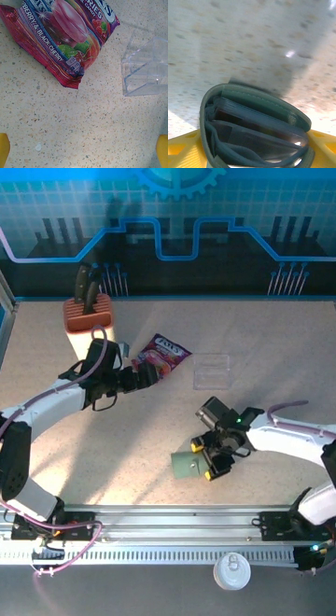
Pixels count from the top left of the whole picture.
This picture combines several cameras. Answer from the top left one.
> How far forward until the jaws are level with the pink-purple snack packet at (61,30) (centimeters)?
10.0 cm
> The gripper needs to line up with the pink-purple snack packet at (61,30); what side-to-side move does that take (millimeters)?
23 mm to the left
